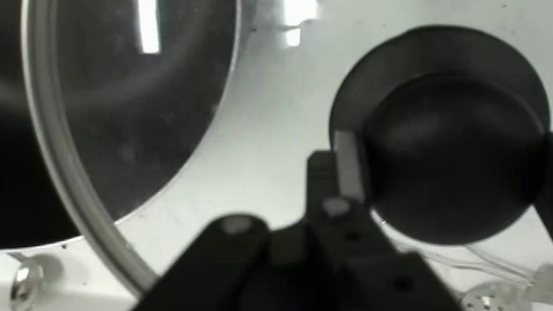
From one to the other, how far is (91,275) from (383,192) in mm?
337

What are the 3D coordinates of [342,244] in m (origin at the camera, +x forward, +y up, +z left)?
(0.116, -0.016, -0.012)

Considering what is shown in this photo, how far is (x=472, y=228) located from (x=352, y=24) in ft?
0.644

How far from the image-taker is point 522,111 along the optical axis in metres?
0.162

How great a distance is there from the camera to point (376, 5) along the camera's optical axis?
0.338 m

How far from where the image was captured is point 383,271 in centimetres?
10.0

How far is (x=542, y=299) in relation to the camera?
0.391m

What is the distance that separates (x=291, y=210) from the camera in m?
0.412

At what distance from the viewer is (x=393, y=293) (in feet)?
0.313

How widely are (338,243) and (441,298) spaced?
26 millimetres

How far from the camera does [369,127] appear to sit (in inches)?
6.59

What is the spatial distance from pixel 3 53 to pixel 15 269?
16.4cm

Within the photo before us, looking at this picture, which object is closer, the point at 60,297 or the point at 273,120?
the point at 273,120

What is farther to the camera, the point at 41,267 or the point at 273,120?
the point at 41,267

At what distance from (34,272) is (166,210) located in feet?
0.359

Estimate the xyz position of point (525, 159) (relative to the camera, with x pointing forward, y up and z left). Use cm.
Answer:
(16.2, -0.1, -6.3)

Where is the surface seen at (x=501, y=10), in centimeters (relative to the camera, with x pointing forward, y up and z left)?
(33.0, 7.6, -11.8)

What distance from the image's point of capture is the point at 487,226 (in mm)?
170

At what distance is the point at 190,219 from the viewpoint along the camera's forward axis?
42.4 centimetres

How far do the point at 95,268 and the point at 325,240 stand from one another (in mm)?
368
